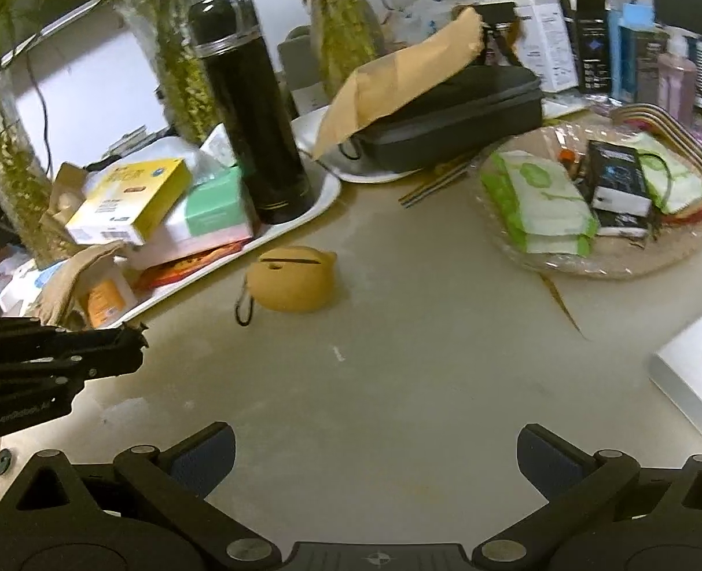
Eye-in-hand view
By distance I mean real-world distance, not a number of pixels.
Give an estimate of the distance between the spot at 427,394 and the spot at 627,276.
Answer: 17.8 cm
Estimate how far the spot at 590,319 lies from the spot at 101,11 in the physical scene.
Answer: 108.6 cm
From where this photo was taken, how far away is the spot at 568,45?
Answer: 48.2 cm
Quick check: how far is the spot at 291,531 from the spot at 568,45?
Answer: 64.0 cm
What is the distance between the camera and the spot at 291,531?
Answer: 21.1 cm
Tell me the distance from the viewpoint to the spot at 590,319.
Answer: 26.2 cm
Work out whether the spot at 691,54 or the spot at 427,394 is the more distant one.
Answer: The spot at 691,54
